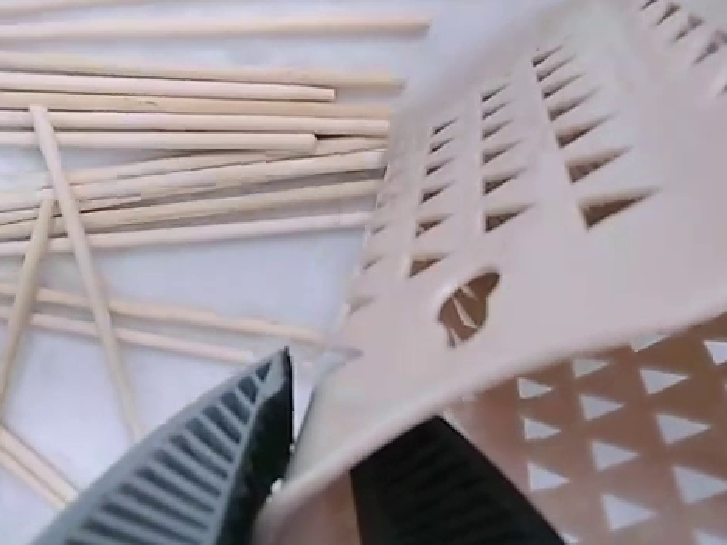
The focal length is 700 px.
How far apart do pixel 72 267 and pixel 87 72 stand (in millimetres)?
66

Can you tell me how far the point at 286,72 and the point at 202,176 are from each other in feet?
0.145

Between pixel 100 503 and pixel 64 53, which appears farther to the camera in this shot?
pixel 64 53

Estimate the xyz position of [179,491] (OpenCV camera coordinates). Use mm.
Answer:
(-24, 29, 94)

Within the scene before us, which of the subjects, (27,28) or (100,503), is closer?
(100,503)

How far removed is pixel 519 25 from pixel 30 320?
0.191 meters

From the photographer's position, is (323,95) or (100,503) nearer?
(100,503)

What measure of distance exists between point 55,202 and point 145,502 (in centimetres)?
16.7

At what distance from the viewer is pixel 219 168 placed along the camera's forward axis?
9.04 inches

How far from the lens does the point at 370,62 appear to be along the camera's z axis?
22.0 centimetres

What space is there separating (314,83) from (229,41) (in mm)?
30

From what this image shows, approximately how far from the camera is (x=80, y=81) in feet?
0.724

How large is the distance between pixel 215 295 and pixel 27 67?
0.096m

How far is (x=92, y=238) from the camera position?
23.7cm

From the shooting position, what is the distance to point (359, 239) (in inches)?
9.42

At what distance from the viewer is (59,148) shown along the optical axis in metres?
0.227

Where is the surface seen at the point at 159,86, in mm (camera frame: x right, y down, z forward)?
(-65, -60, 221)

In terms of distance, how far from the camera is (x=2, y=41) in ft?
0.714

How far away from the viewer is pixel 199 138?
226mm

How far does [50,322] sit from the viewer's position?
0.245 metres

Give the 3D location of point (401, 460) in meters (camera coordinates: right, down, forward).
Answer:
(0.006, 0.028, 0.107)
